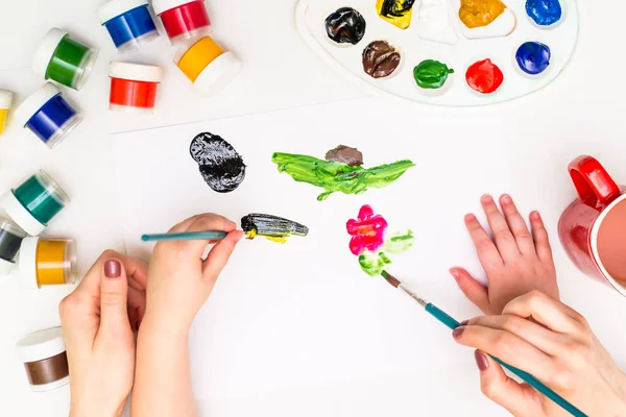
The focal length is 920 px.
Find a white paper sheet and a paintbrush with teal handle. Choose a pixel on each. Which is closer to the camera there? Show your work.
White paper sheet: pixel (316, 269), depth ≈ 75.3 cm
Paintbrush with teal handle: pixel (186, 237), depth ≈ 67.2 cm
Comparison: 67.2 < 75.3
Closer: paintbrush with teal handle
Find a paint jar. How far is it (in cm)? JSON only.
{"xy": [208, 66], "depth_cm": 72.8}
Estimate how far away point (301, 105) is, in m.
0.754
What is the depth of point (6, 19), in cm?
76.1
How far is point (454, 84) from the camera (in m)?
0.753
